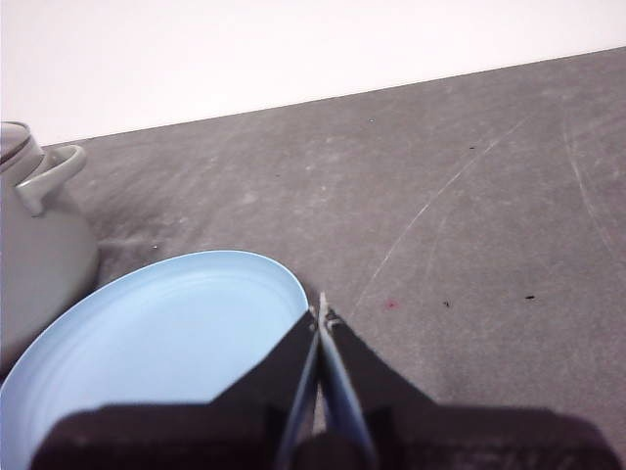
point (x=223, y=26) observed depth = 28.3 inches
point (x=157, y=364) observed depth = 11.8 inches
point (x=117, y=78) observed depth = 31.3 inches
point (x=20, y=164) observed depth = 12.5 inches
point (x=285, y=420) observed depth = 2.8 inches
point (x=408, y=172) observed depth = 18.5 inches
